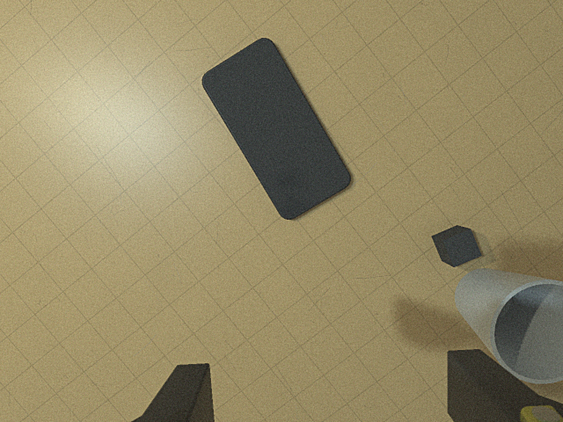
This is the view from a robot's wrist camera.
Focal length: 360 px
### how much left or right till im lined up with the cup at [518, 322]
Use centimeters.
18.9 to the right

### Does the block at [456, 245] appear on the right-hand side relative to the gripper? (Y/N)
Y

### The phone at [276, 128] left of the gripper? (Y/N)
Y

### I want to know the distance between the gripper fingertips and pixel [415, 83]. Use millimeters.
286

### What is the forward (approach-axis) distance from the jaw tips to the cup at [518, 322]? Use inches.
7.9

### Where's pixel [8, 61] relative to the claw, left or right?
left

